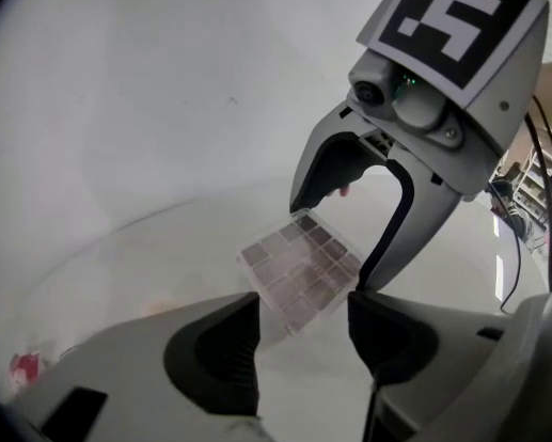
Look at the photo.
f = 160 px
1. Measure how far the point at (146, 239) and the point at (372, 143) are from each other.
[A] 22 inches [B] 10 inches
[B]
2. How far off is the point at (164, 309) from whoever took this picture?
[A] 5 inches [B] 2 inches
[A]
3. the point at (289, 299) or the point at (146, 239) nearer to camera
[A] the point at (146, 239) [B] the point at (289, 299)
[B]
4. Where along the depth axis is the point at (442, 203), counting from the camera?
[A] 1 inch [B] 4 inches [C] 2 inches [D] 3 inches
[D]
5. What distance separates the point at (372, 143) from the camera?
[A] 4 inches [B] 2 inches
[A]
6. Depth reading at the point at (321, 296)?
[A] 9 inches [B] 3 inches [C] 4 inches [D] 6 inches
[C]
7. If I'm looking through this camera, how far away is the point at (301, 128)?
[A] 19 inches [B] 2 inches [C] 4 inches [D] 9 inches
[D]
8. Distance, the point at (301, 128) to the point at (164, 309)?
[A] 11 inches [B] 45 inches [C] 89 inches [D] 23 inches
[A]
